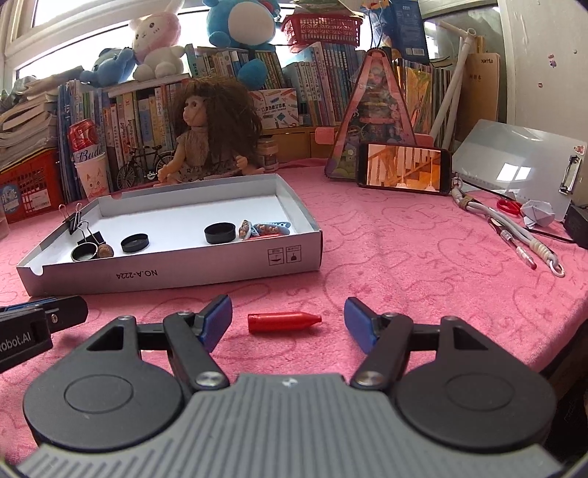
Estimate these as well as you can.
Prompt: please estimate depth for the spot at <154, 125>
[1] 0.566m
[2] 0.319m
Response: 1

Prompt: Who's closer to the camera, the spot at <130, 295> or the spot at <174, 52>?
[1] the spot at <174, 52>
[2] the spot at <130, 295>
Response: 2

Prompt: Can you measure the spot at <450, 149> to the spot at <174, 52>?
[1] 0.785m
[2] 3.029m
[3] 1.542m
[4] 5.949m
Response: 1

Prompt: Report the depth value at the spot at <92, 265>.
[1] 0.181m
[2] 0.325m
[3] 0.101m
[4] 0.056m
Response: 1

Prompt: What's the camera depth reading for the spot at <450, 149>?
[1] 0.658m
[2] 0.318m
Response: 1

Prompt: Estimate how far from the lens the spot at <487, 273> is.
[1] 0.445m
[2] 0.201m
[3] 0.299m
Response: 2

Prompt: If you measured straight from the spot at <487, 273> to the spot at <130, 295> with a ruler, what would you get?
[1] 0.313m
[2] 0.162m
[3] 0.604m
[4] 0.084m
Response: 1

